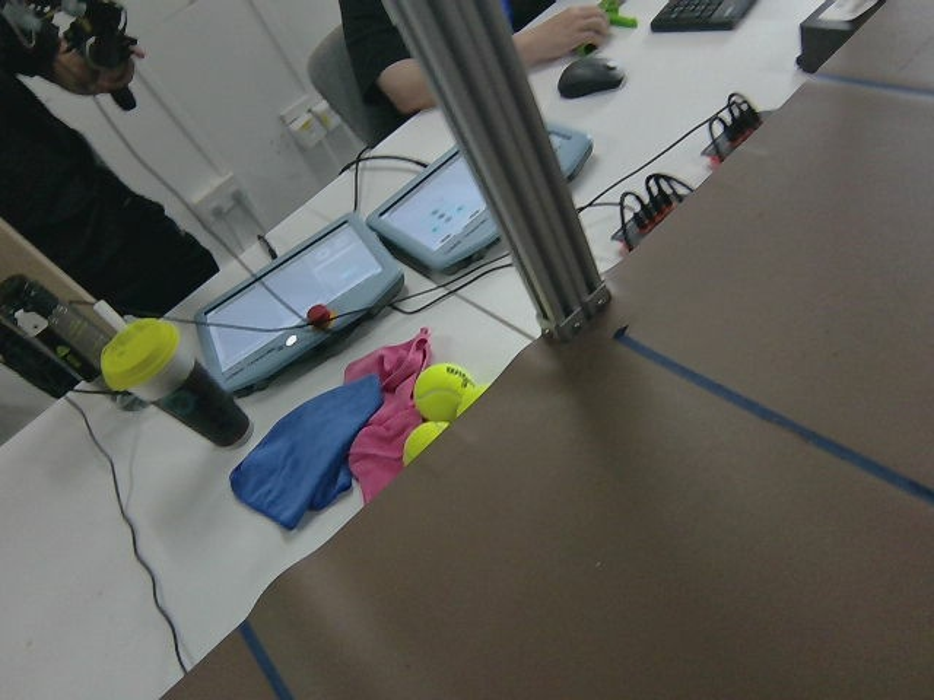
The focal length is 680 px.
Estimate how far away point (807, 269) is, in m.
0.591
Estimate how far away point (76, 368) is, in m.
0.882
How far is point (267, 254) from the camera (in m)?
1.145
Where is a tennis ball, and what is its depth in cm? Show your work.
Location: (442, 382)
Opposite edges: (424, 418), (455, 364)
Apparent size = √((455 − 424)² + (418 − 364)²) = 62 px
Real size ≈ 6.5 cm
Depth = focal length × real size ÷ apparent size = 680 × 6.5 ÷ 62 = 71.3 cm
